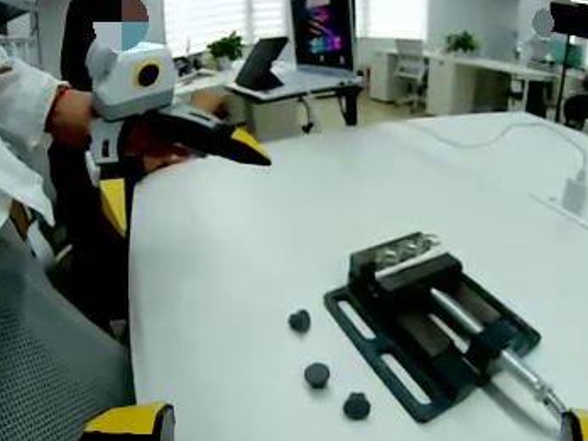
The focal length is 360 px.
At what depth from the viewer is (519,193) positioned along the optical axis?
0.478 m

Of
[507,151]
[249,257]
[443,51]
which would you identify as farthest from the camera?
[443,51]

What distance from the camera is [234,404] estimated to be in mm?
234

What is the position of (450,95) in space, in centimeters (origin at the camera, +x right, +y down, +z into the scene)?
(157.6, -133.6, 332.1)

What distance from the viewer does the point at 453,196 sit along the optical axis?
480 mm

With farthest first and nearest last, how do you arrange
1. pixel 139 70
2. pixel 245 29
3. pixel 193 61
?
1. pixel 245 29
2. pixel 193 61
3. pixel 139 70

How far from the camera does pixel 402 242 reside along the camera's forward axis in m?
0.304

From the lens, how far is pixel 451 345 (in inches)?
8.97

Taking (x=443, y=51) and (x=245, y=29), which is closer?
(x=443, y=51)

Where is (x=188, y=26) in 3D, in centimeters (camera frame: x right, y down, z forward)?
(-137.2, -234.7, 379.1)

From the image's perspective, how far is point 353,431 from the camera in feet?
0.671

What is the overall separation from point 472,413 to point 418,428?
41 mm

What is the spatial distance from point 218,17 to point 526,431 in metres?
4.698

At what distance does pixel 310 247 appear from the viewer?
40.0 centimetres

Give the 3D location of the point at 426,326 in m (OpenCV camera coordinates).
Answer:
(0.097, 0.080, 0.245)

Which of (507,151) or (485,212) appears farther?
(507,151)

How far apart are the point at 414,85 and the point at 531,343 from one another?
422.2 cm

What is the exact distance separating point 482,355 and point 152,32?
452.4 cm

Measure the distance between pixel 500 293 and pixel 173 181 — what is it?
0.546m

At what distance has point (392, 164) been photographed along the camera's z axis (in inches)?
23.53

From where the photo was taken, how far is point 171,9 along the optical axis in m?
3.615

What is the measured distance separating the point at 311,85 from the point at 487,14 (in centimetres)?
576.0

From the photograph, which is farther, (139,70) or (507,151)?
(507,151)
